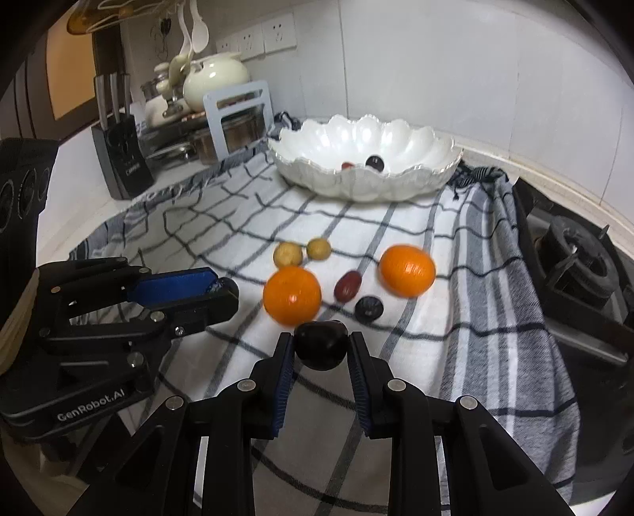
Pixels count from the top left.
- In this picture, how far from the camera is the spot at (169, 104)?
- 40.8 centimeters.
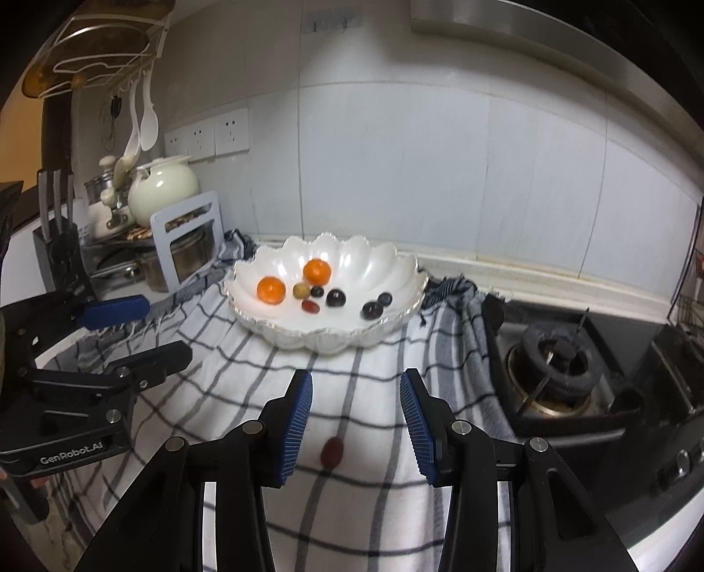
- In this picture, how far from the camera is the spot at (269, 311)?
- 38.1 centimeters.
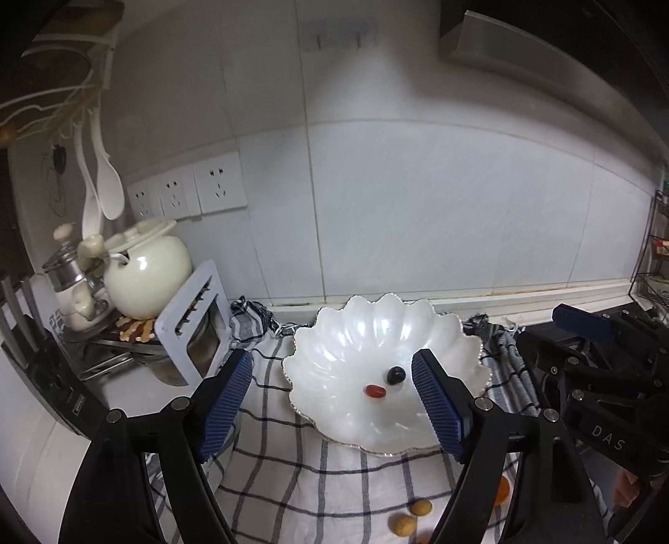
- In this picture, how far from the camera is the spot at (353, 193)?
- 36.7 centimeters.
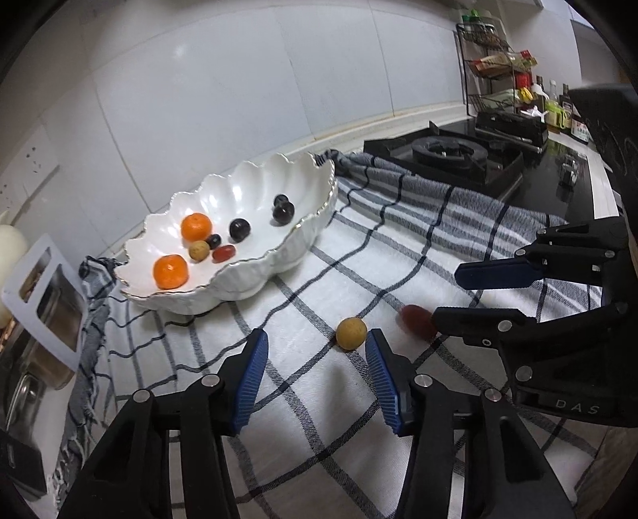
- In this picture, how far from the camera is the spot at (390, 415)?
- 7.1 centimeters.
